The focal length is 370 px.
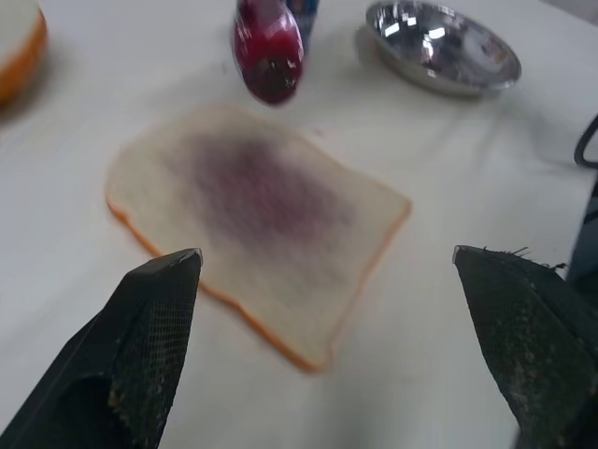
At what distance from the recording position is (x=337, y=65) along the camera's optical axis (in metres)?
0.295

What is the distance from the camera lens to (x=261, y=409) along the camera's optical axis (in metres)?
0.131

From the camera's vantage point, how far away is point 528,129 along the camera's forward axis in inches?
11.65

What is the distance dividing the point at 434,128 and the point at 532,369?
230mm

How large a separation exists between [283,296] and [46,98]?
17.5cm

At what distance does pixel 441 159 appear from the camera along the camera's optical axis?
24.7 centimetres

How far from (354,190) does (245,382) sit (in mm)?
112

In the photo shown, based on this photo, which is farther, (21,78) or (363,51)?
(363,51)

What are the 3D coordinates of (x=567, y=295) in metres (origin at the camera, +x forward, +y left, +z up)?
(0.066, -0.048, -0.012)

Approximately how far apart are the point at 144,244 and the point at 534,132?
304 millimetres

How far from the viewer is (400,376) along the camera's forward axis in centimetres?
15.0

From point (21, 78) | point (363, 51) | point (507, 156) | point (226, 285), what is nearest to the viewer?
point (226, 285)

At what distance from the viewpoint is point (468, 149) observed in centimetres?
26.2

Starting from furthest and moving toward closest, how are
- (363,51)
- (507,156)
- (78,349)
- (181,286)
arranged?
(363,51), (507,156), (181,286), (78,349)

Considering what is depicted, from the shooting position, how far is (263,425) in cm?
12.8

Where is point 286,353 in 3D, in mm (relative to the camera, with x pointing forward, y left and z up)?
(144, 5, -48)

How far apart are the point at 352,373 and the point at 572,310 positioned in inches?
3.87

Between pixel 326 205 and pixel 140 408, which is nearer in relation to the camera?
pixel 140 408

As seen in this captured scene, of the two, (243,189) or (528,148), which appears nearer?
(243,189)

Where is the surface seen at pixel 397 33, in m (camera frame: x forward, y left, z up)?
(0.334, -0.090, 0.179)

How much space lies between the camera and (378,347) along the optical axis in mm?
156

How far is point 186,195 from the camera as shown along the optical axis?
0.176 meters

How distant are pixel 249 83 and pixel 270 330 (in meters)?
0.094
